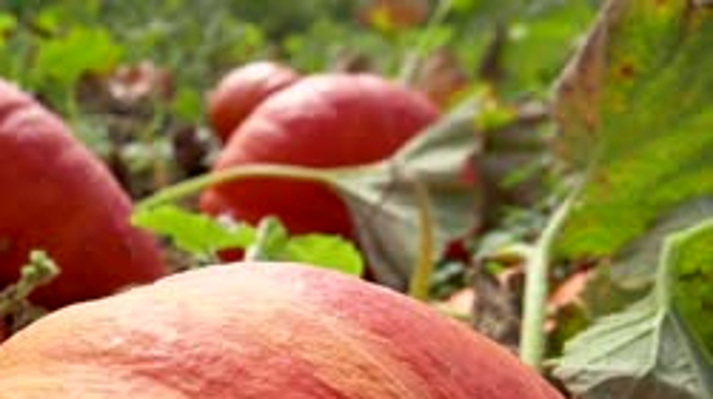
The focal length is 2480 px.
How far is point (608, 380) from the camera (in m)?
1.54
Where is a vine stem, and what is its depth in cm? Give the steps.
Position in the image: (243, 175)
Opposite edges: (135, 206), (372, 166)
Size in the image = sqrt((372 - 135)**2 + (206 - 166)**2) = 240 px
Real size ~ 19.6 cm
Depth = focal length * real size / size in the image = 2480 * 19.6 / 240 = 202.5 cm
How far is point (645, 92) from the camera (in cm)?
172.7
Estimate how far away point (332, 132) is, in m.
2.45
